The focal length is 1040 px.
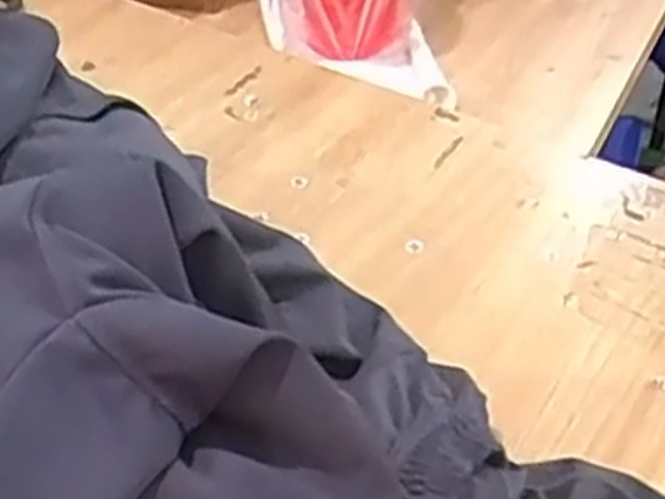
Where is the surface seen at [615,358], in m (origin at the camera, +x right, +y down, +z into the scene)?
(0.166, 0.064, 0.631)

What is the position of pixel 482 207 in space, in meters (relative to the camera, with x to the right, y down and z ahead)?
(0.103, -0.029, 0.729)

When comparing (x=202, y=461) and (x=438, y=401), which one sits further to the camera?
(x=438, y=401)

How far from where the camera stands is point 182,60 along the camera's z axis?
878 millimetres

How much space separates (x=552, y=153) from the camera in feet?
2.525

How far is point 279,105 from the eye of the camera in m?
0.818

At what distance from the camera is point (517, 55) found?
92.8cm

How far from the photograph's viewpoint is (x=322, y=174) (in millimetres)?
758

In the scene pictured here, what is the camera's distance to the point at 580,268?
68.6 cm

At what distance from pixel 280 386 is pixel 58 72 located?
262 millimetres

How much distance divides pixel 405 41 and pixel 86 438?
63.6cm

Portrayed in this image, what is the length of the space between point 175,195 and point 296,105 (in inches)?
15.63

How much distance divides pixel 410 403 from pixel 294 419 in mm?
125

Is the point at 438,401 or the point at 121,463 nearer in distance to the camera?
the point at 121,463

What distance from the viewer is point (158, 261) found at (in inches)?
16.54

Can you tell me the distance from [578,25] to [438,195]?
32.0cm

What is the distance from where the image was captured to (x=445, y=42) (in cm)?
94.1

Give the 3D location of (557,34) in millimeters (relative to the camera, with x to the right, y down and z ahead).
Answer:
(204, -196, 958)

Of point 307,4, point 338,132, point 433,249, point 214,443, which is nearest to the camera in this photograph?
point 214,443

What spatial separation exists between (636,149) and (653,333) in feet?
4.212

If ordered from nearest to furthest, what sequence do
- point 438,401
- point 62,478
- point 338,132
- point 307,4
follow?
point 62,478, point 438,401, point 338,132, point 307,4

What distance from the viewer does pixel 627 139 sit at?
186.0 cm

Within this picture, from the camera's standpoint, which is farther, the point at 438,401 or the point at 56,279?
the point at 438,401
